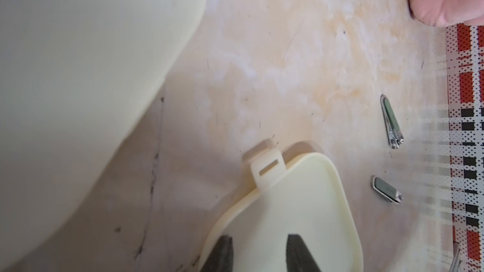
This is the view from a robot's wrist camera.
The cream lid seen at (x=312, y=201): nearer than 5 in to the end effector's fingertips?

Yep

